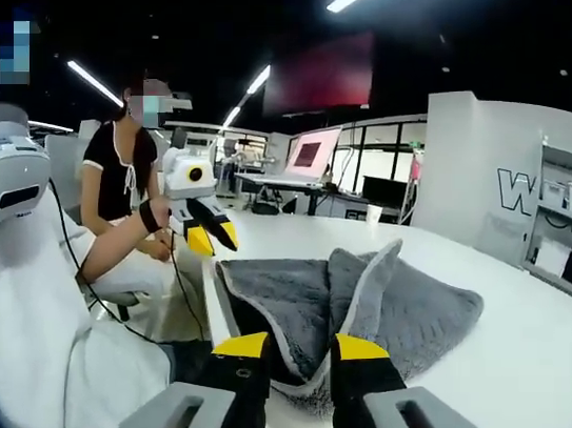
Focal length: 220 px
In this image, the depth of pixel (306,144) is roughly 99.6 centimeters.
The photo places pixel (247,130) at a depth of 597.2 centimeters.
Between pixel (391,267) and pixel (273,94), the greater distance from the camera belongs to pixel (273,94).
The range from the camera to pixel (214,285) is 26.2 centimeters.
